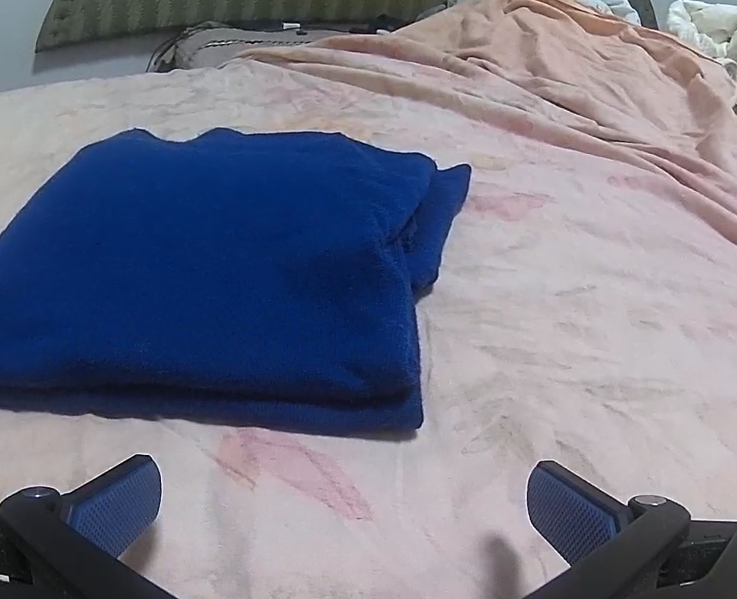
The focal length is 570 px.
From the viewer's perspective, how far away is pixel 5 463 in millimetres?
172

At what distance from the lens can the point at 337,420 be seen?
198 mm

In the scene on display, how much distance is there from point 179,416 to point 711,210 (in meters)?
0.381

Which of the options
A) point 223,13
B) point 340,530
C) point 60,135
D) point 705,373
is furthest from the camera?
point 223,13

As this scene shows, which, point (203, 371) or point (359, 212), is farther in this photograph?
point (359, 212)

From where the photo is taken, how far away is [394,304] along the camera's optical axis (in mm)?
218

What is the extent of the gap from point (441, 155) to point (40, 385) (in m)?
0.330

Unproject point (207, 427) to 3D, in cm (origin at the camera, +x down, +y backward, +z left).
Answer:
(4.6, -19.8, 5.8)

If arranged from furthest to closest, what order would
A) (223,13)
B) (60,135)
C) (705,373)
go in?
(223,13), (60,135), (705,373)

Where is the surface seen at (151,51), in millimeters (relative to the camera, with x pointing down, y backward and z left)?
(-676, -1373, 579)

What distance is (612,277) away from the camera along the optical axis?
0.984 ft

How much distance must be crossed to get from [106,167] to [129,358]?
0.162 metres

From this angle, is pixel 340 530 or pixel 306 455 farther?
pixel 306 455

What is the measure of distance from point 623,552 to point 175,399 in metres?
0.171

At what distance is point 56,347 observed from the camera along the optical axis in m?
0.194

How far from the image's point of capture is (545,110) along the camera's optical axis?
509 millimetres

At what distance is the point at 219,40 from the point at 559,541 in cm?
125.1

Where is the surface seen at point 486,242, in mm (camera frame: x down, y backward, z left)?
(-33, -322, -67)

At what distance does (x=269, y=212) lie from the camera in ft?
0.907

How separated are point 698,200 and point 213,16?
54.04 inches

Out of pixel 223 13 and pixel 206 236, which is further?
pixel 223 13

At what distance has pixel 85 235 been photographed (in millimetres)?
249

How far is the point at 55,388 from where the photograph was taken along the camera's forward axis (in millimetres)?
202
